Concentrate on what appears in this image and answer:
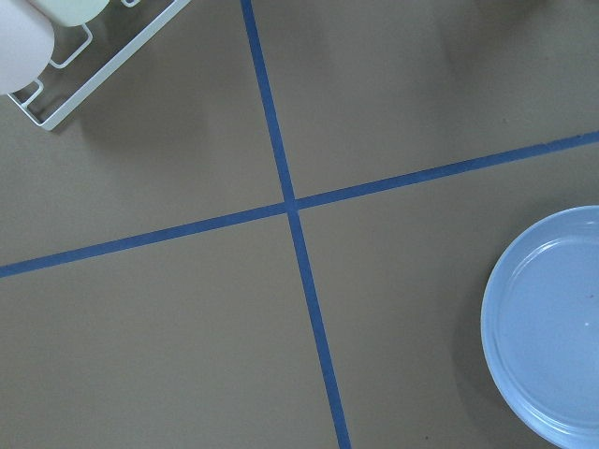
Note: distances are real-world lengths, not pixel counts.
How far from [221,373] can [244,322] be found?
48mm

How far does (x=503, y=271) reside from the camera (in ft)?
1.196

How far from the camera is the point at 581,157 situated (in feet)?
1.271

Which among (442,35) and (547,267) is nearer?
(547,267)

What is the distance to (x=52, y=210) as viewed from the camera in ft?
1.289

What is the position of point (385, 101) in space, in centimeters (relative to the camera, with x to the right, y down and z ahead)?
(7.8, -11.5, 39.7)

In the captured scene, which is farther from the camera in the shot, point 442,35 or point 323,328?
point 442,35

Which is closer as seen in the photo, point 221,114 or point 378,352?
point 378,352

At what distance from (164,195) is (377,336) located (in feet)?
0.740

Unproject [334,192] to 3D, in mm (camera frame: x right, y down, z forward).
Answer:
(31, -31, 389)

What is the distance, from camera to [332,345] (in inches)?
14.75

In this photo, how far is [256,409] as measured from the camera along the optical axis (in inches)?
14.59

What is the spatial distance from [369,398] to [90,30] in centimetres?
42.0

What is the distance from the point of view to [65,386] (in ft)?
1.235

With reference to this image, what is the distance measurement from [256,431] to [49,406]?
18.2 cm

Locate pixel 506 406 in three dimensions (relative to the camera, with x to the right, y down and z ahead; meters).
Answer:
(0.175, 0.152, 0.368)

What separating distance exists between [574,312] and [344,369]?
8.00 inches

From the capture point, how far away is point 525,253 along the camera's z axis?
37.0cm

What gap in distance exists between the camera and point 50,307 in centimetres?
38.4

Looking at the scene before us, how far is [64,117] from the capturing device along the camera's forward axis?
0.399m

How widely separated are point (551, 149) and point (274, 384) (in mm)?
321
